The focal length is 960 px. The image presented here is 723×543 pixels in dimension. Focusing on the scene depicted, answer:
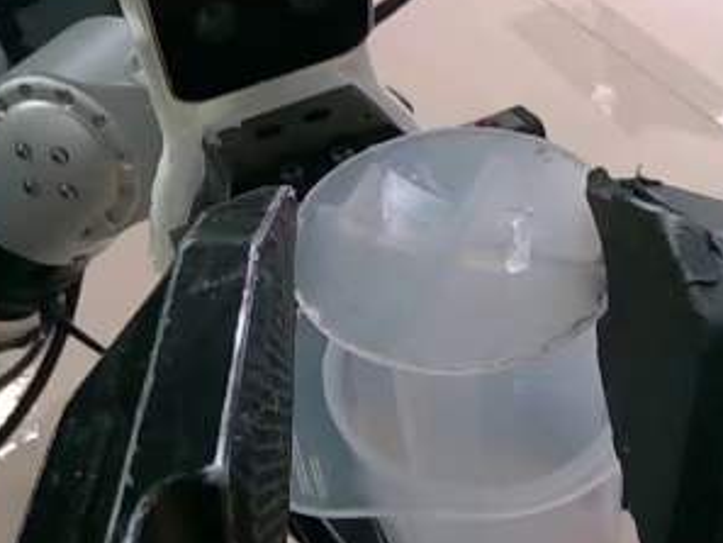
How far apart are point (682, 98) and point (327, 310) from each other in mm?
409

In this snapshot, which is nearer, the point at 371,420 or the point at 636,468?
the point at 636,468

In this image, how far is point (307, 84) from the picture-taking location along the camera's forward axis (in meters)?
0.18

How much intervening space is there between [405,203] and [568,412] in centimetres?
3.2

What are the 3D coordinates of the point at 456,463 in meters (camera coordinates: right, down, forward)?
(0.011, 0.022, 0.117)

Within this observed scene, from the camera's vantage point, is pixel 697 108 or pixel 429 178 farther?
pixel 697 108

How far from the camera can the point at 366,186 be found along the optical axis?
0.415ft

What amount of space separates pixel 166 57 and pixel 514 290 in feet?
0.29

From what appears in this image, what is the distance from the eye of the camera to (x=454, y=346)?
0.10m

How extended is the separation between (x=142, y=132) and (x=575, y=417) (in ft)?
0.57

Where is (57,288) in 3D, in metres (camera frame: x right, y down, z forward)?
(-0.098, 0.005, 0.310)

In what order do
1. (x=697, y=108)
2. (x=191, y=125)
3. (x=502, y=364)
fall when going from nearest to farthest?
(x=502, y=364) < (x=191, y=125) < (x=697, y=108)

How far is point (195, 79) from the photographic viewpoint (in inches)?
6.72

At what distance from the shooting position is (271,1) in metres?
0.17

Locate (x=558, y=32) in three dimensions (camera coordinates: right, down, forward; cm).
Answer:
(11.5, -13.9, 54.9)

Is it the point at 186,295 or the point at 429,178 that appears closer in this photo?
the point at 186,295

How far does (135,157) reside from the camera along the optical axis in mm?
260

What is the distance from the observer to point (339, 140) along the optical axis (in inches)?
7.33

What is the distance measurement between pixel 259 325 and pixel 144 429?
1.4 centimetres

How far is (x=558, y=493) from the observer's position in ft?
0.39

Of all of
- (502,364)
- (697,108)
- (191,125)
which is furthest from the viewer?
(697,108)

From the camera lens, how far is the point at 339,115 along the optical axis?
18.7 centimetres

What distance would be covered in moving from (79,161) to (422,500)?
177 millimetres
